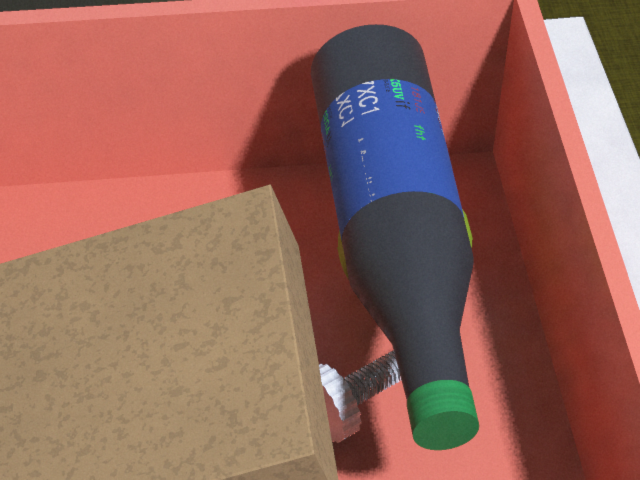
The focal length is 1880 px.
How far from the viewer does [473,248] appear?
1.033m

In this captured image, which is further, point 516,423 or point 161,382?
point 516,423

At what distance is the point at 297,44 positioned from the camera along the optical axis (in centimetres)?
100.6

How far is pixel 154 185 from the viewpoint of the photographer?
1.058 m

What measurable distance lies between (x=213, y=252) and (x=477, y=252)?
230mm

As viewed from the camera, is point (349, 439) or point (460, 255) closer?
point (460, 255)

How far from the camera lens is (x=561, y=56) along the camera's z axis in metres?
1.149

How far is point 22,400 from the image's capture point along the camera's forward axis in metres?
0.821

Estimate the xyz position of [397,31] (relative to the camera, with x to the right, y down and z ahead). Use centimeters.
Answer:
(4.0, -10.6, 95.9)

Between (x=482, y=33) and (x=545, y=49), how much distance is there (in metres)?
0.057

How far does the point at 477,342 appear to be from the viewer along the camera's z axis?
987 millimetres

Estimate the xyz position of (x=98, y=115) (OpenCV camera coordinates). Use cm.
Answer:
(-12.1, -6.8, 102.4)

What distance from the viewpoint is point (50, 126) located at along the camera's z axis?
1.025 metres

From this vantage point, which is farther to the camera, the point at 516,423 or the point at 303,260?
the point at 303,260

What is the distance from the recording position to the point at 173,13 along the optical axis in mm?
980

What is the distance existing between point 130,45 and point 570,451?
311 millimetres

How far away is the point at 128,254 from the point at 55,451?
0.344 ft

